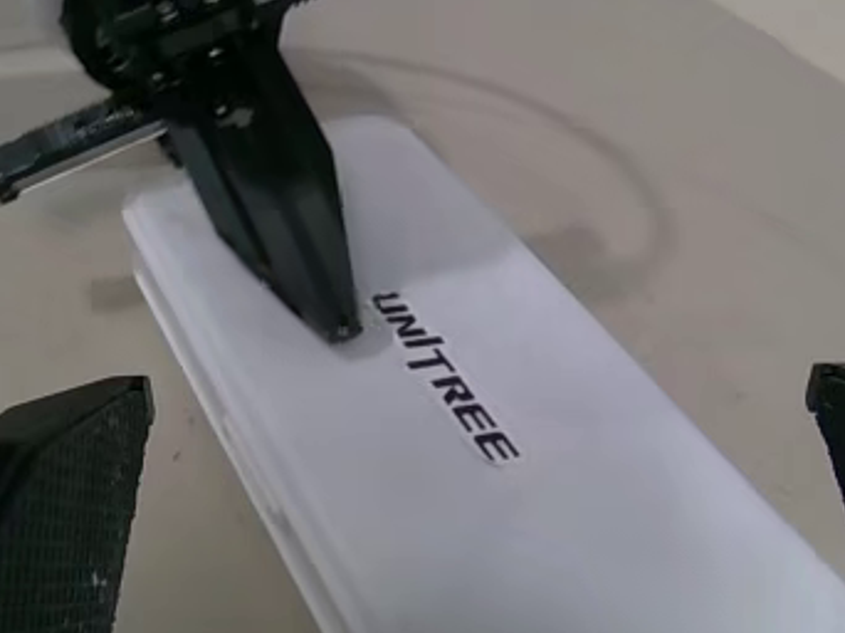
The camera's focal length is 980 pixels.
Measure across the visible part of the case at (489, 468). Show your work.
True size ≈ 9.0 cm
Edges: (305, 594), (638, 368)
Size in the image = √((638 - 305)² + (594 - 368)²) = 402 px
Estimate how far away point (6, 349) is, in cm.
24.9
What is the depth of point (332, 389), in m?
0.21
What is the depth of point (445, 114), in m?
0.33
